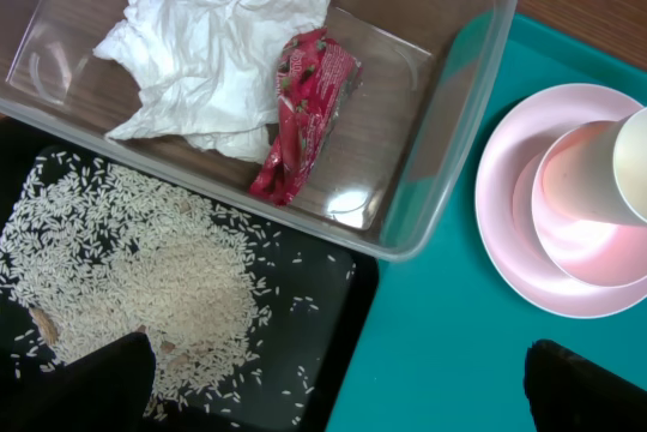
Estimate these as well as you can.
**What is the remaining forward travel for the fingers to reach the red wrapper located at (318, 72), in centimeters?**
Estimated 20.7 centimeters.

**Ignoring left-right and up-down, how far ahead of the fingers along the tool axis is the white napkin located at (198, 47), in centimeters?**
21.2 centimeters forward.

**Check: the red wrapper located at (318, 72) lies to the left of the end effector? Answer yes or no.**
yes

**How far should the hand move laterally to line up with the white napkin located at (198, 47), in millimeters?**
Should be 96 millimeters left.

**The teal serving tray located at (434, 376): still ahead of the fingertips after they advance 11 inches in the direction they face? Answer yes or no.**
no

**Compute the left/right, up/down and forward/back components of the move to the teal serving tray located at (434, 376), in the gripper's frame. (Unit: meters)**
The gripper should go 0.075 meters right, 0.180 meters down and 0.154 meters forward.

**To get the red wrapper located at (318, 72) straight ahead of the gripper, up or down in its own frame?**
In gripper coordinates, pointing straight at the red wrapper located at (318, 72) requires the gripper to move up.

